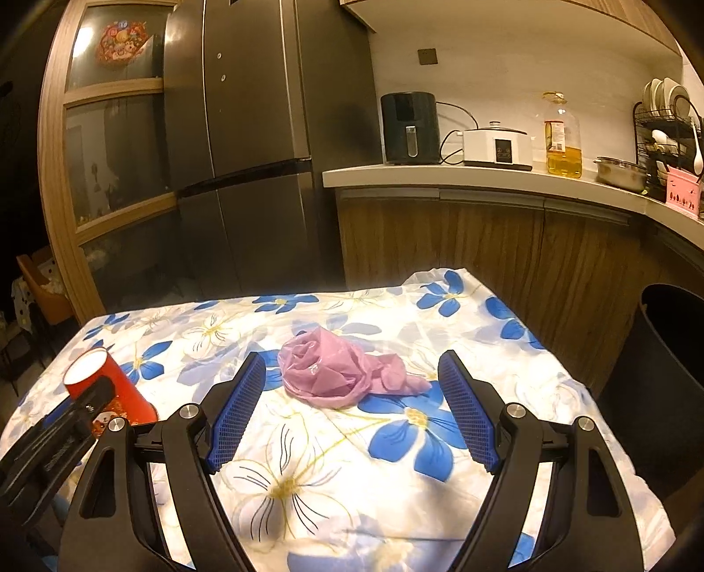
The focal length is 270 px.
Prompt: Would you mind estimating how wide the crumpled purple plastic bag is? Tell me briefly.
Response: I'd put it at 51 millimeters.

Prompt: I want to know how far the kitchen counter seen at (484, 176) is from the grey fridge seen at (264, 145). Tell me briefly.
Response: They're about 606 millimeters apart.

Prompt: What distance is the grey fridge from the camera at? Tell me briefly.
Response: Depth: 677 millimeters.

